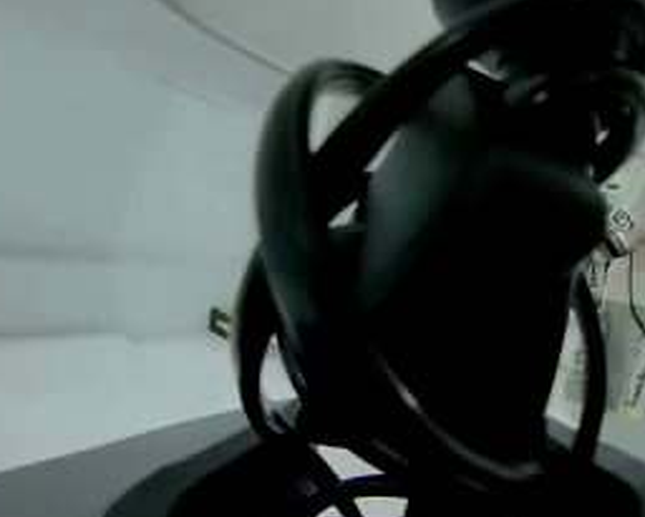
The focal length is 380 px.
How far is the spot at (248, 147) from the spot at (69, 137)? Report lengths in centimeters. 21.8 centimeters
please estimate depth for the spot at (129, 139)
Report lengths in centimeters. 37.4 centimeters
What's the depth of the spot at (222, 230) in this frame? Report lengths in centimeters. 48.3 centimeters
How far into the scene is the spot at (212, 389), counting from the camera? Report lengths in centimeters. 32.2 centimeters
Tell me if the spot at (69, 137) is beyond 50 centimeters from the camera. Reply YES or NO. NO
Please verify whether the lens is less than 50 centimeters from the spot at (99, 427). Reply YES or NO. YES
